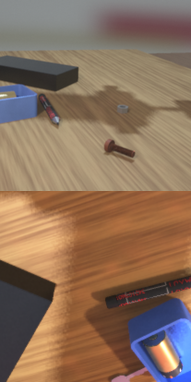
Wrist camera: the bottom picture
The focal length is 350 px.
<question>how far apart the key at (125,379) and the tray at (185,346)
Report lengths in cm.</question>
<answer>About 8.1 cm</answer>
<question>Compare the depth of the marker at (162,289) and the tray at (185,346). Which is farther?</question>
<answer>The tray</answer>
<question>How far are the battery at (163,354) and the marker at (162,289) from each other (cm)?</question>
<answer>About 7.0 cm</answer>
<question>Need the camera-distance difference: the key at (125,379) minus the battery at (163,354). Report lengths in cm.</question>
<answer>About 5.6 cm</answer>
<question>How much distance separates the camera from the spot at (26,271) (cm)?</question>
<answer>About 33.7 cm</answer>
